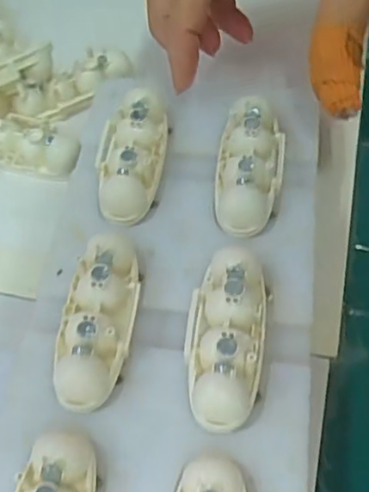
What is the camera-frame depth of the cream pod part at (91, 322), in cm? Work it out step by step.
Edge pixels: (116, 233), (76, 411)
Actual span across the line of sight ≈ 6.3 cm
Span in the image = √((116 - 76)² + (411 - 233)²) = 182 px
Focal length ≈ 630 px
Distance from the camera = focal length · actual span / span in the image = 630 · 6.3 / 182 = 21.8 cm
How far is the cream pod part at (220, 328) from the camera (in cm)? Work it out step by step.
Edge pixels: (235, 246), (214, 431)
Actual span across the line of sight ≈ 6.2 cm
Span in the image = √((235 - 214)² + (431 - 246)²) = 186 px
Distance from the camera = focal length · actual span / span in the image = 630 · 6.2 / 186 = 21.0 cm
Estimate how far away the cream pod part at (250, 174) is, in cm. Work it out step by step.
Edge pixels: (260, 96), (240, 236)
Actual span across the line of sight ≈ 5.5 cm
Span in the image = √((260 - 240)² + (236 - 96)²) = 141 px
Distance from the camera = focal length · actual span / span in the image = 630 · 5.5 / 141 = 24.6 cm
